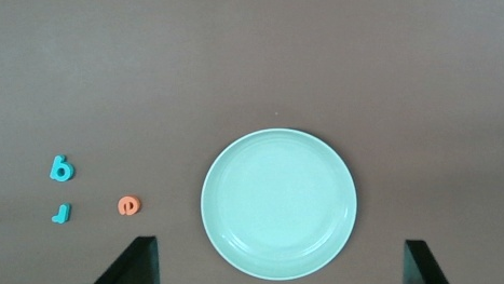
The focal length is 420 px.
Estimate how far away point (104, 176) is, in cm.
55.1
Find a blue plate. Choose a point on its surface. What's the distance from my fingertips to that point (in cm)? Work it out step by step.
Where the fingertips would meet: pixel (284, 248), depth ≈ 16.4 cm
Blue plate: pixel (280, 202), depth ≈ 55.5 cm
Ahead = object depth − fingertip depth = 55.5 − 16.4 = 39.1 cm
Right of the fingertips ≈ -3.2 cm
Down from the fingertips ≈ 8.1 cm
Total distance = √(ahead² + right² + down²) = √(39.1² + (-3.2)² + 8.1²) = 40.1 cm
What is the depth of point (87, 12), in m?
0.536
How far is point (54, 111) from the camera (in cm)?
54.4
